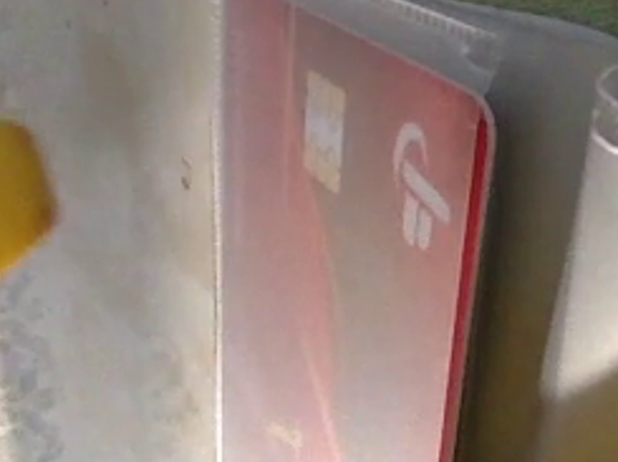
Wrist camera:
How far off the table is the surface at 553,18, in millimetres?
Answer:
approx. 0 mm
